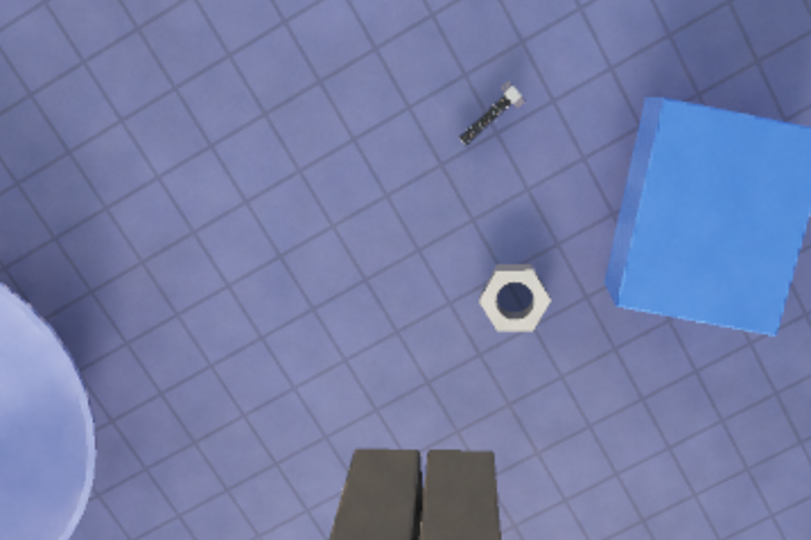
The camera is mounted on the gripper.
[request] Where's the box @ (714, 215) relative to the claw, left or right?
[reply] Right for the box @ (714, 215).
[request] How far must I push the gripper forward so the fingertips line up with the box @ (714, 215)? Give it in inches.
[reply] 7.8 in forward.
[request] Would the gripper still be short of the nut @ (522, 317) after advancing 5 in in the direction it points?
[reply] Yes.
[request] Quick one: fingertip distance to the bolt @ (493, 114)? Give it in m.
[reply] approx 0.257 m
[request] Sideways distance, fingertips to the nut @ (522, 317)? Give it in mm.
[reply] For the nut @ (522, 317): 17 mm to the right.
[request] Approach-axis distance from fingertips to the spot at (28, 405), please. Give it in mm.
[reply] Looks like 191 mm.
